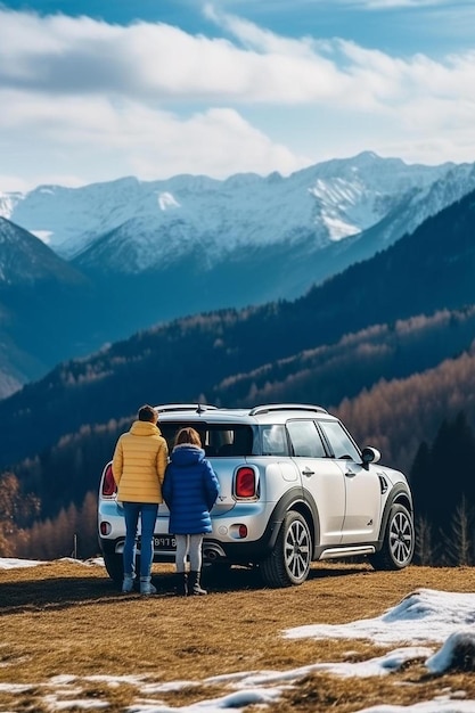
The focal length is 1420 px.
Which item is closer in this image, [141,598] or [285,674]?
[285,674]

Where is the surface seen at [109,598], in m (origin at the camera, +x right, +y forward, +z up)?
(-1.36, 15.16, -2.59)

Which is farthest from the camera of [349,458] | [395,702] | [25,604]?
[349,458]

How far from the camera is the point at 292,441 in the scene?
16.5 m

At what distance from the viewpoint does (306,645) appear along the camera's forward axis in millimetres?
11016

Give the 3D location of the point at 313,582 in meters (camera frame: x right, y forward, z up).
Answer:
(0.88, 16.33, -2.60)

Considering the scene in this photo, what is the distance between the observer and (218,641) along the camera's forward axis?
11.5 m

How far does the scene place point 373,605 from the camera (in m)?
13.9

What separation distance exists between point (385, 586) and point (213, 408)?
301cm

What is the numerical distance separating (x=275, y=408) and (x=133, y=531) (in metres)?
2.30

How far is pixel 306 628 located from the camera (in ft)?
39.7

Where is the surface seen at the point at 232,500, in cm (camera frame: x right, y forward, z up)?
(-5, 1552, -158)

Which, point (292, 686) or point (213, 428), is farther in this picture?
point (213, 428)

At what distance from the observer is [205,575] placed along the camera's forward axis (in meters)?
17.1

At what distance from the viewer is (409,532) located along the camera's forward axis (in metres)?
18.7

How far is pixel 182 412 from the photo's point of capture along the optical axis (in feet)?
54.7

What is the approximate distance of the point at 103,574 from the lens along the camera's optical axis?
18375 millimetres

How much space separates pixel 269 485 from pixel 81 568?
479 cm

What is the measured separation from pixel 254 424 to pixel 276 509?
1.04 metres

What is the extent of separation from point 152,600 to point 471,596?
3.41 m

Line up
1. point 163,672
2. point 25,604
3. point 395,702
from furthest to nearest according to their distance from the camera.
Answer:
1. point 25,604
2. point 163,672
3. point 395,702

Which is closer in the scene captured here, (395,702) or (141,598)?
(395,702)

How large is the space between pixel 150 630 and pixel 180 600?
233cm
